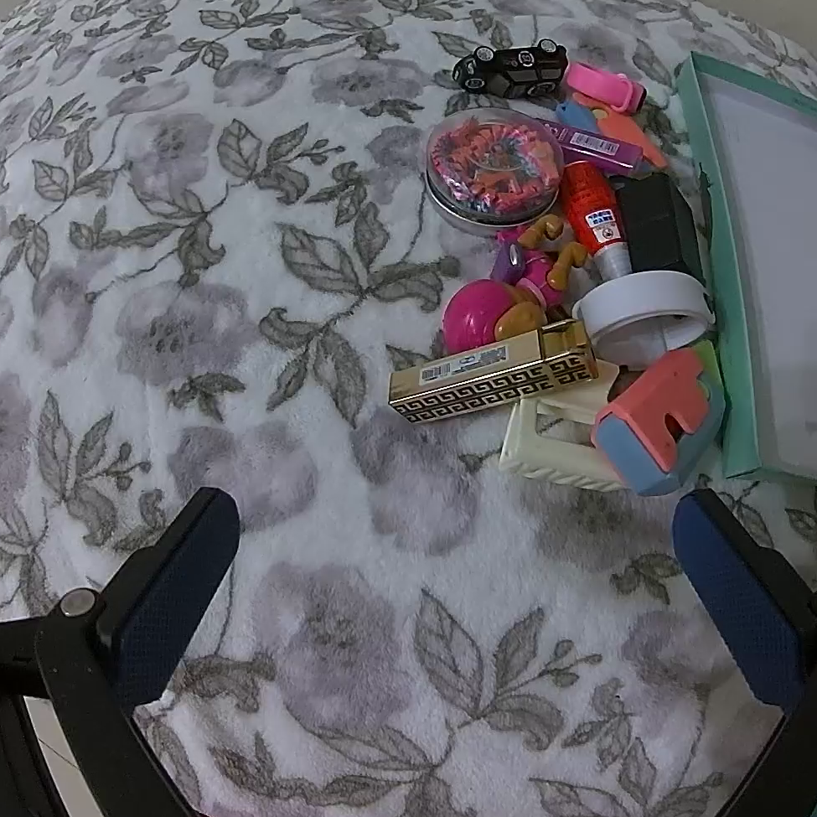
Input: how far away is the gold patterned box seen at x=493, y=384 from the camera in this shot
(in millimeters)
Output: That's 186 millimeters.
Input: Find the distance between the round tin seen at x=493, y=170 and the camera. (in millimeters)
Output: Looks like 242 millimeters.
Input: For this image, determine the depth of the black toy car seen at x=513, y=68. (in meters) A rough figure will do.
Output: Approximately 0.28 meters.
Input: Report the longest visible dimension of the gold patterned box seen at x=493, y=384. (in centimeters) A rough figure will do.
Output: I'd say 8 centimeters.
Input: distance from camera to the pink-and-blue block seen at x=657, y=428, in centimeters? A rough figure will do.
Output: 17 centimeters or so.
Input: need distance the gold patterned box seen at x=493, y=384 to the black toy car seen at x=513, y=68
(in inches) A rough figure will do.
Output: That's roughly 8 inches.
